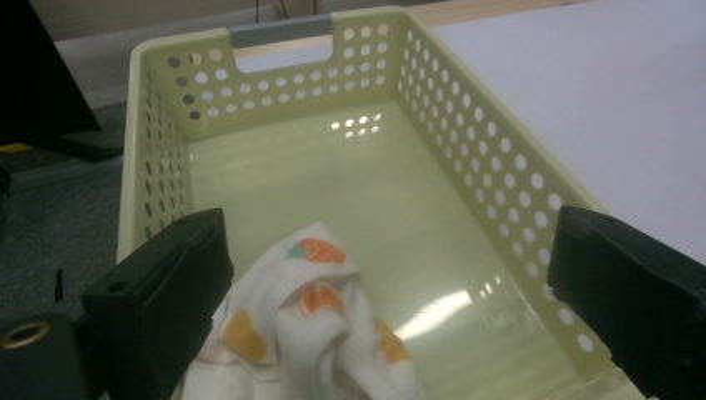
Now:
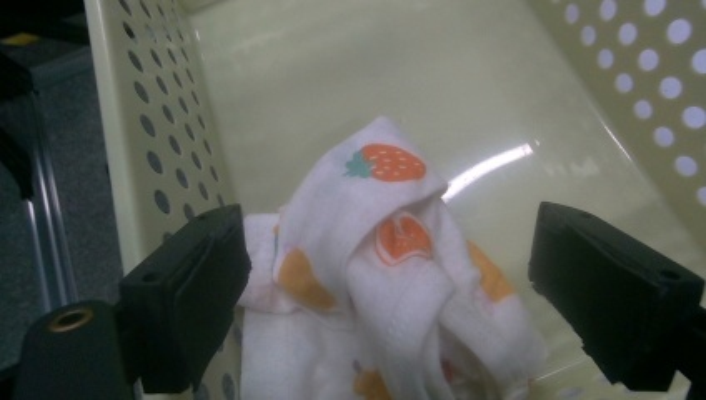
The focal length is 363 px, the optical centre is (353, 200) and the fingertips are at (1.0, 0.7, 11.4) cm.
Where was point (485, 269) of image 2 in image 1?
[386, 337]
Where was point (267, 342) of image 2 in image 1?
[205, 384]
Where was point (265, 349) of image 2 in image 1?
[203, 388]
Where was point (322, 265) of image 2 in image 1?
[258, 317]
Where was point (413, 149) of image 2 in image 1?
[339, 245]
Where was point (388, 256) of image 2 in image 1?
[307, 310]
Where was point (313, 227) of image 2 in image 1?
[257, 292]
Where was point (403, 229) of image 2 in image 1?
[322, 294]
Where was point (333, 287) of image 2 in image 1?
[265, 332]
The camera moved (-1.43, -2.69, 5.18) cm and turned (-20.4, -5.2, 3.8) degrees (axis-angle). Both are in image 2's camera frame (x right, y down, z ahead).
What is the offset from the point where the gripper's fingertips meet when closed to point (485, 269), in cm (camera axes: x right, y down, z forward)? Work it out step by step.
In image 1: (386, 337)
Lens distortion: small
Without the rotation = (386, 337) rotated by (20.4, 5.2, -3.8) degrees = (421, 199)
Shift in y = 199 − 269 = -70 px
Pixels from centre = 199 − 200 = -1 px
Depth = (focal length × move down − pixels from centre × move ahead) ÷ shift = (363 × (-2.69) − (-1) × 5.18) ÷ (-70) = (-976.47 − (-5.18)) ÷ (-70) = -971.29 ÷ (-70) = 13.9 cm
Right of the camera = (x − centre x) × depth ÷ focal length = (485 − 353) × 13.9 ÷ 363 = 5.1 cm
Down from the camera = (y − centre y) × depth ÷ focal length = (269 − 200) × 13.9 ÷ 363 = 2.6 cm
From the fingertips = (right, down, depth) − fingertips = (5.1, 2.6, 13.9) − (1.0, 0.7, 11.4) = (4.1, 1.9, 2.5) cm
Between the fingers? no
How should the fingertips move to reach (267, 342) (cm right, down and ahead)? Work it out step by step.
In image 1: (205, 384)
Lens distortion: small
Without the rotation = (205, 384) rotated by (20.4, 5.2, -3.8) degrees = (262, 245)
Shift in y = 245 − 342 = -97 px
Pixels from centre = 245 − 200 = 45 px
Depth = (focal length × move down − pixels from centre × move ahead) ÷ shift = (363 × (-2.69) − 45 × 5.18) ÷ (-97) = (-976.47 − 233.1) ÷ (-97) = -1209.57 ÷ (-97) = 12.5 cm
Right of the camera = (x − centre x) × depth ÷ focal length = (267 − 353) × 12.5 ÷ 363 = -3.0 cm
Down from the camera = (y − centre y) × depth ÷ focal length = (342 − 200) × 12.5 ÷ 363 = 4.9 cm
From the fingertips = (right, down, depth) − fingertips = (-3.0, 4.9, 12.5) − (1.0, 0.7, 11.4) = (-4.0, 4.2, 1.1) cm
Between the fingers? no
